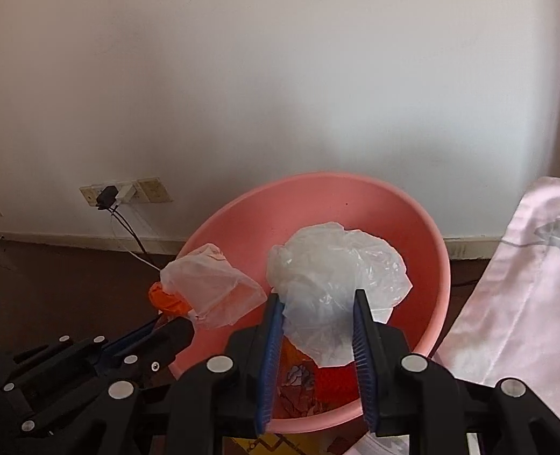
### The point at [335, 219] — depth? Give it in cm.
I'd say 32.2 cm.

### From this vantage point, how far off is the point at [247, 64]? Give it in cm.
That's 56.4 cm.

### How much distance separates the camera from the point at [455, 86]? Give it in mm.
Roughly 468 mm.

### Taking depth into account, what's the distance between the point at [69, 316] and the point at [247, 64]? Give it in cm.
My estimate is 117.1 cm.

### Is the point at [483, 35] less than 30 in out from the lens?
Yep.

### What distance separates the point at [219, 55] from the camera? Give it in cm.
I'd say 56.4 cm.

